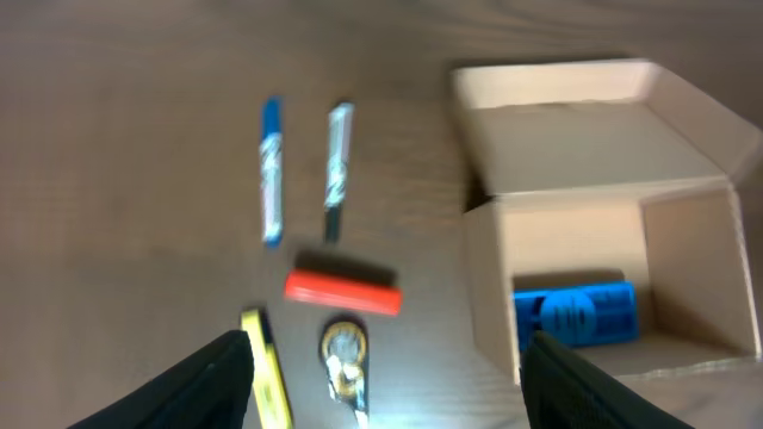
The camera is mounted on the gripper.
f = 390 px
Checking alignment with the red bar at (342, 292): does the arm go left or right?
Left.
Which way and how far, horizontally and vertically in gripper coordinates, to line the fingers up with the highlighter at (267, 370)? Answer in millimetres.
Left: 105mm; down: 205mm.
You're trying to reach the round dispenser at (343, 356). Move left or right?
Left.
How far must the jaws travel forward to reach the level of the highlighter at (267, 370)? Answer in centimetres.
~17.9cm.
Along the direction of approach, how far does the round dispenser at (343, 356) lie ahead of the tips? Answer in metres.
~0.190m.
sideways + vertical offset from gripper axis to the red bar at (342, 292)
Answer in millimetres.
Left: 36mm; down: 135mm.
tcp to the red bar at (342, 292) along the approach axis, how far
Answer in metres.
~0.200m.
